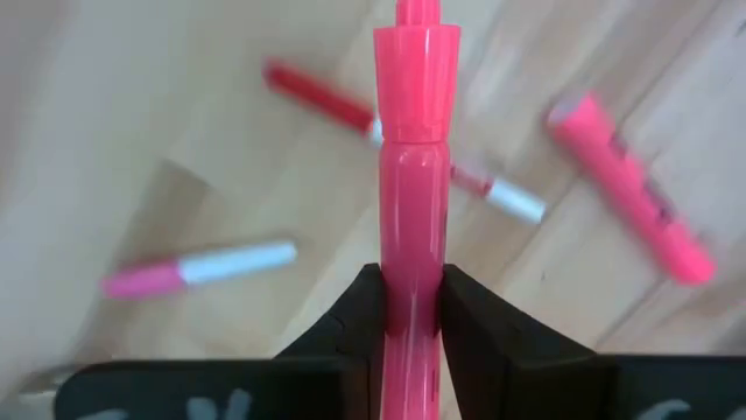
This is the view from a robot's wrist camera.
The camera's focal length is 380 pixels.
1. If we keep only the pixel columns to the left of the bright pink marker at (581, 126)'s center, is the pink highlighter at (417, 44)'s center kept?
yes
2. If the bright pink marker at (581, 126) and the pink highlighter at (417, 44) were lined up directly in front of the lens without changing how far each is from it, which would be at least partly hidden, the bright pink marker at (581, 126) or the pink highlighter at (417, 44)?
the bright pink marker
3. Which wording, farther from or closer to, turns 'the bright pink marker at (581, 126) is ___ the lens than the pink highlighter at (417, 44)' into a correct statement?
farther from
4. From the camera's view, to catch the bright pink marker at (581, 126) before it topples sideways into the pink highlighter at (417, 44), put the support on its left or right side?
left
